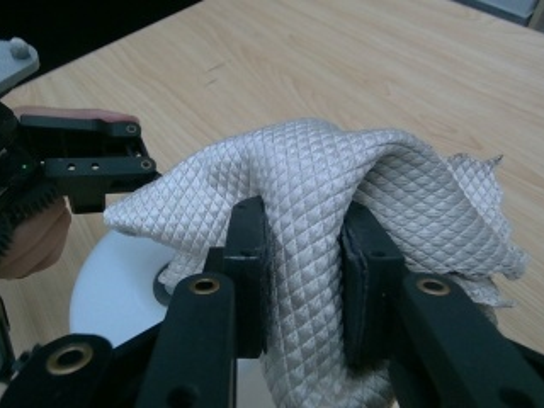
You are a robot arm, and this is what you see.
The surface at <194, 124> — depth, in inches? About 14.3in from the camera.
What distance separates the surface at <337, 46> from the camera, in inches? The depth is 16.4in.
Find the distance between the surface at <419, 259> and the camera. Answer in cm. The depth is 9.8cm.
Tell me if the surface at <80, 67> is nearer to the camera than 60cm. yes
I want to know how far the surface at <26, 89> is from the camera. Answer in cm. Roughly 43.3cm.
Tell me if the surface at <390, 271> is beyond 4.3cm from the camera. yes
